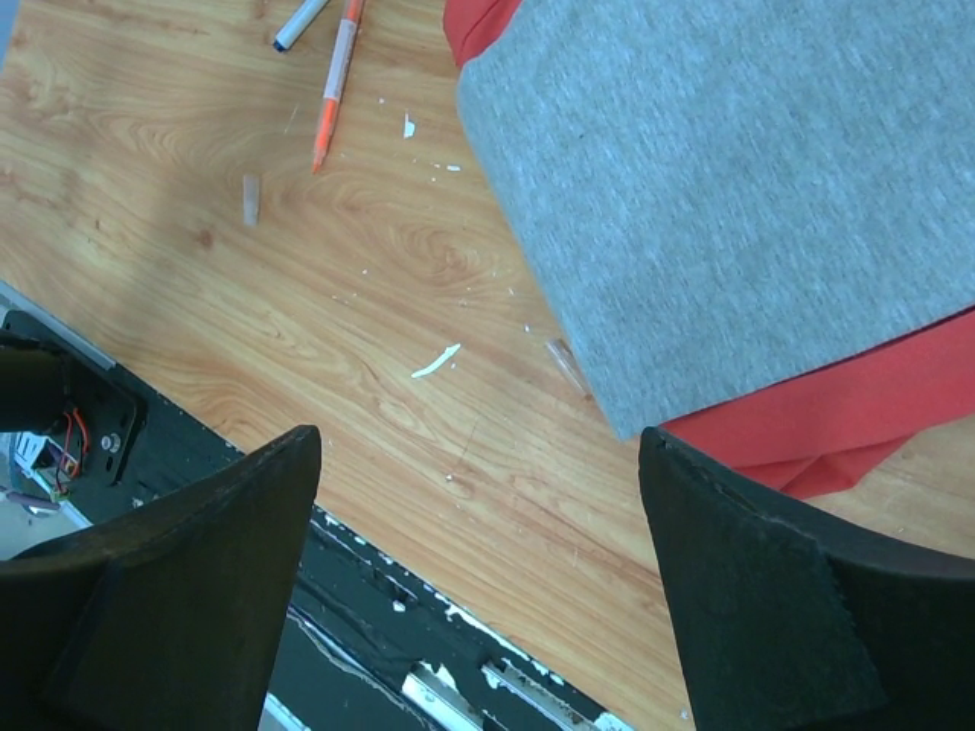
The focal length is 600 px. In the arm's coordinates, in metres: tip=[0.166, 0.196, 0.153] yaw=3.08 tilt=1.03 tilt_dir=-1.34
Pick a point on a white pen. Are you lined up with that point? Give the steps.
White pen: pixel (293, 26)
Where the gripper would land, going straight down: (602, 429)
Error right in the picture ≈ -0.192 m
Error up in the picture ≈ 0.254 m
Picture right, in the arm's axes = (cos(yaw), sin(yaw)) = (cos(3.08), sin(3.08)) = (-0.998, 0.062)
Picture up, in the arm's axes = (-sin(yaw), cos(yaw)) = (-0.062, -0.998)
Move = error right * picture right + error up * picture up = -0.192 * (-0.998, 0.062) + 0.254 * (-0.062, -0.998) = (0.176, -0.265) m
New position = tip + move = (0.166, 0.196) + (0.176, -0.265) = (0.342, -0.069) m
Length of the move = sqrt(0.176^2 + (-0.265)^2) = 0.318 m
Lined up (within 0.02 m)? 0.318 >= 0.02, so no
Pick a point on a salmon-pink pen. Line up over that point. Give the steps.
Salmon-pink pen: pixel (326, 110)
Where the gripper would land, going straight down: (602, 429)
Error right in the picture ≈ -0.164 m
Error up in the picture ≈ 0.191 m
Picture right, in the arm's axes = (cos(yaw), sin(yaw)) = (cos(3.08), sin(3.08)) = (-0.998, 0.062)
Picture up, in the arm's axes = (-sin(yaw), cos(yaw)) = (-0.062, -0.998)
Move = error right * picture right + error up * picture up = -0.164 * (-0.998, 0.062) + 0.191 * (-0.062, -0.998) = (0.152, -0.201) m
New position = tip + move = (0.166, 0.196) + (0.152, -0.201) = (0.318, -0.005) m
Length of the move = sqrt(0.152^2 + (-0.201)^2) = 0.252 m
Already lined up (within 0.02 m)? 0.252 >= 0.02, so no
